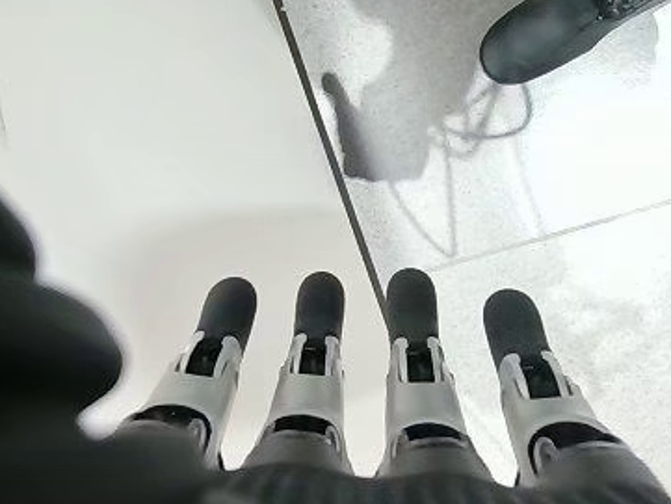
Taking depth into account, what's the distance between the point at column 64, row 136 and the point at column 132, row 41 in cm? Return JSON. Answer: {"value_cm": 9.3}
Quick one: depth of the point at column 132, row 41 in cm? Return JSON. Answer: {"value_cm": 31.1}
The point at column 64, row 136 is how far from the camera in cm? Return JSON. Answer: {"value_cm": 24.3}
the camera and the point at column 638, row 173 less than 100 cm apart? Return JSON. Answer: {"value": true}
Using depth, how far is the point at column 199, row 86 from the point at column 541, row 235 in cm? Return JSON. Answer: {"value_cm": 36.3}
